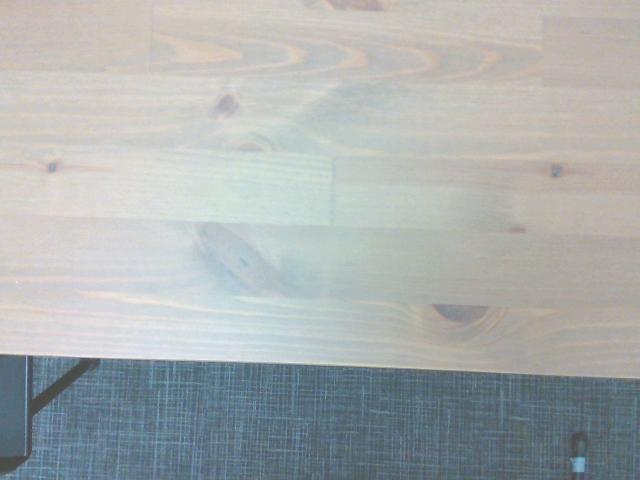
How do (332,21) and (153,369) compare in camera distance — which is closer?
(332,21)

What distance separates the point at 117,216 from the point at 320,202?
127 mm

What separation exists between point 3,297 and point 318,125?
0.730 feet

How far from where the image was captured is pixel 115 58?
389 mm

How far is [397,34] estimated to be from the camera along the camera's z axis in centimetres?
39.0

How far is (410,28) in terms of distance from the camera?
390 millimetres

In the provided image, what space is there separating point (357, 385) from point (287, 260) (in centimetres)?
89.0

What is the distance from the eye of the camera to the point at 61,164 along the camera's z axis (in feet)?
1.258

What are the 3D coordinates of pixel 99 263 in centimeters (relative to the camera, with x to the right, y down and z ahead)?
(-13.8, 1.8, 37.9)

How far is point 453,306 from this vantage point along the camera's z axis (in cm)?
37.7

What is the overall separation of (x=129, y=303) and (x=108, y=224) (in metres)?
0.051

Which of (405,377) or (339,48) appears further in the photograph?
(405,377)

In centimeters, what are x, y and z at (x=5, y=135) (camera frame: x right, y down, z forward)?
(-19.8, -6.2, 38.4)

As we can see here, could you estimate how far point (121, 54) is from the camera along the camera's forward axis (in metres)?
0.389

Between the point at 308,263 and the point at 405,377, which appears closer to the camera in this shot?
the point at 308,263

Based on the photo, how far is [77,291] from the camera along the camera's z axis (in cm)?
37.9

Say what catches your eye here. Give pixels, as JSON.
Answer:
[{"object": "woven grey floor", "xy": [300, 420]}]

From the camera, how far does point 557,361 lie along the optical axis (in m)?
0.374
